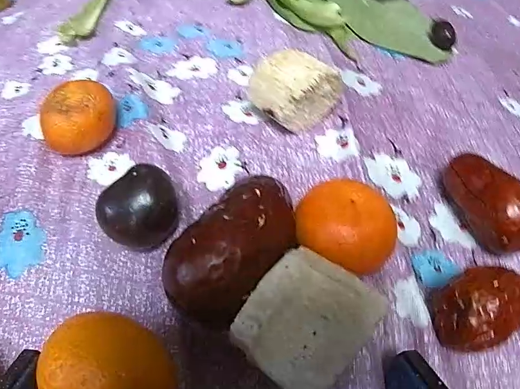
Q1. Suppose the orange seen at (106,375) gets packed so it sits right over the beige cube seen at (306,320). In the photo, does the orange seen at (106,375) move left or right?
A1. right

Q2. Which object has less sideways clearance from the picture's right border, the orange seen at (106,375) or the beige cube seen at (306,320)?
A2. the beige cube

